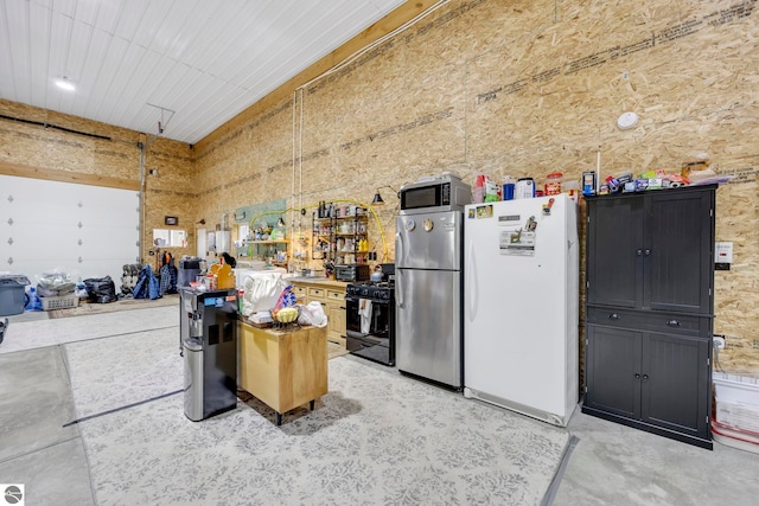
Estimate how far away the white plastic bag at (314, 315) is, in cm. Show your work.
Opposite edges: (297, 319), (327, 319)
Physical size ≈ 26.0 cm
Size in pixels = 327 - 297 = 30 px
Focal length ≈ 320 px
Depth = focal length * physical size / size in pixels = 320 * 26.0 / 30 = 277.3 cm
